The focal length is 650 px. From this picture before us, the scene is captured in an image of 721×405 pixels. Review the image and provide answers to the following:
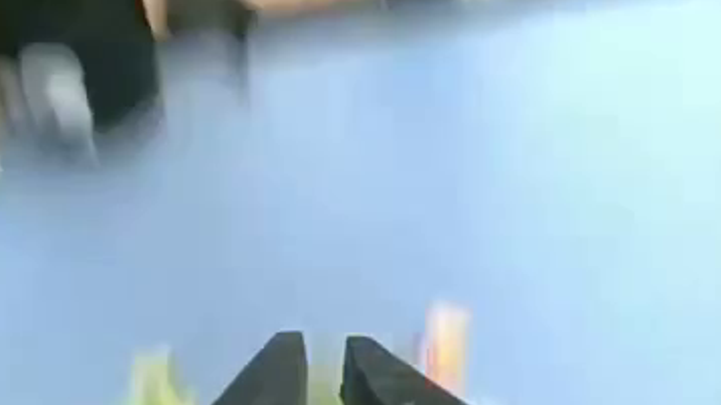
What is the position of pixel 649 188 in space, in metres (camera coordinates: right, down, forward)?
(0.149, -0.006, 0.366)

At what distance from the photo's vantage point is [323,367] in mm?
299

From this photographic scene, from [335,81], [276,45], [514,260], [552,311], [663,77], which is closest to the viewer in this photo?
[552,311]

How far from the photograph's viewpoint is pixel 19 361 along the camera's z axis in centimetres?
31.9

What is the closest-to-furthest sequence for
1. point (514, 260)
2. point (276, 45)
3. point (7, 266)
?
1. point (514, 260)
2. point (7, 266)
3. point (276, 45)

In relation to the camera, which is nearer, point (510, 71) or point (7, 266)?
point (7, 266)

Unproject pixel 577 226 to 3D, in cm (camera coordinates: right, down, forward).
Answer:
(10.9, 1.3, 35.1)

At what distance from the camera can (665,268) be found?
12.72 inches

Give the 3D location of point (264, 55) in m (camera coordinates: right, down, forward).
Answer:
(-0.080, -0.121, 0.541)

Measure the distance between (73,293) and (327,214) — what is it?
154 mm

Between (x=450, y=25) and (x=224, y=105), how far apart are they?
187 millimetres

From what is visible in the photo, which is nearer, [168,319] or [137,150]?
[168,319]

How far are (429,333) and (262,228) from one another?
0.403ft

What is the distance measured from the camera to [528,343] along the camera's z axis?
0.298 meters

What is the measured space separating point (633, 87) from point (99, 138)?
1.195ft

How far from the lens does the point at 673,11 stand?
1.634 ft

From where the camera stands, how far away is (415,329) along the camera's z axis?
31.0cm

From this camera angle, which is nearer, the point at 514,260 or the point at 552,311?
the point at 552,311

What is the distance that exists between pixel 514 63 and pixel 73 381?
1.159 ft

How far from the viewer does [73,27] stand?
1.339 feet

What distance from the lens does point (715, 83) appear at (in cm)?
42.9

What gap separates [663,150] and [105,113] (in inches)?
14.15

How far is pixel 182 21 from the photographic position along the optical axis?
1.868 ft
